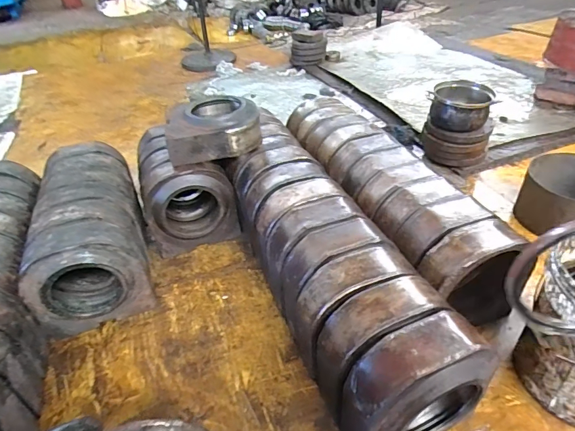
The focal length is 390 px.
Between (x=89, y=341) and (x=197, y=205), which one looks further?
(x=197, y=205)

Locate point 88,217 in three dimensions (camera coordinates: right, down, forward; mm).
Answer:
(-543, 6, 1060)

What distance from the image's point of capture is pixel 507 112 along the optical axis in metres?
2.083

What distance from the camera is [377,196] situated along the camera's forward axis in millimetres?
1103

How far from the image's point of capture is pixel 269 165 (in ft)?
3.964

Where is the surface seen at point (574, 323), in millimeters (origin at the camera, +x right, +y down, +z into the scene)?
(401, 151, 543)

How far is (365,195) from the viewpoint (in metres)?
1.133

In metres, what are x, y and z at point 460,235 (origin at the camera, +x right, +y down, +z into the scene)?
(0.400, 0.046, 0.899)

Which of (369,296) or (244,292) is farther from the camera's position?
(244,292)

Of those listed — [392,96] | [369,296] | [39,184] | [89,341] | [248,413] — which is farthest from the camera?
[392,96]

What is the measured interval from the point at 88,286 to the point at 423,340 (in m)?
0.946

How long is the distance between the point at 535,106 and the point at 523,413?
1776 millimetres

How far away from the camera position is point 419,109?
218.7 centimetres

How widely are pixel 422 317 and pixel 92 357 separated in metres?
0.856

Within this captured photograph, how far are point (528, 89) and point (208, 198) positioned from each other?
2050 mm

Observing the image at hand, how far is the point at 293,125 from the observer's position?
5.067 feet

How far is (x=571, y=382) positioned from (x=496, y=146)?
1.242 m

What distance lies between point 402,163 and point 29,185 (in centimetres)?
120.2

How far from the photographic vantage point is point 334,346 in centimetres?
75.6

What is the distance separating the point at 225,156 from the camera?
1288 mm

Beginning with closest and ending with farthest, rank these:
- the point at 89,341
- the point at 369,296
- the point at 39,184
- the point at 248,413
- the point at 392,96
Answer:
the point at 369,296 < the point at 248,413 < the point at 89,341 < the point at 39,184 < the point at 392,96

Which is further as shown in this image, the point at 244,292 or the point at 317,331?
the point at 244,292

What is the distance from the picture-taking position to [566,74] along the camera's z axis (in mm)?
2010
